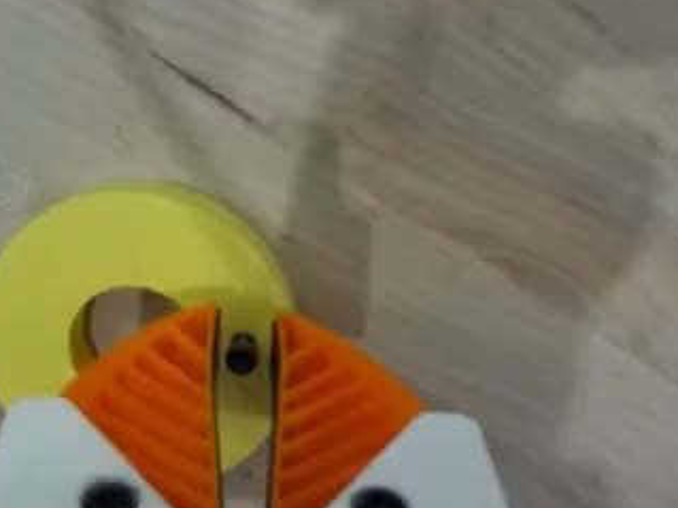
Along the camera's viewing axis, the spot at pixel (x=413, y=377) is 22.9 cm out.
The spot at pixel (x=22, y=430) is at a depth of 14.1 cm.
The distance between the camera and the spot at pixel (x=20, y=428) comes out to 14.2 cm.
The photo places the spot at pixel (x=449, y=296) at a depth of 22.3 cm.
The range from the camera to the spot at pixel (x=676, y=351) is 23.0 cm.
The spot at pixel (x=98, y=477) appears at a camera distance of 13.2 cm.
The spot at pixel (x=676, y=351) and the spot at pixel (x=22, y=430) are 17.7 cm apart.
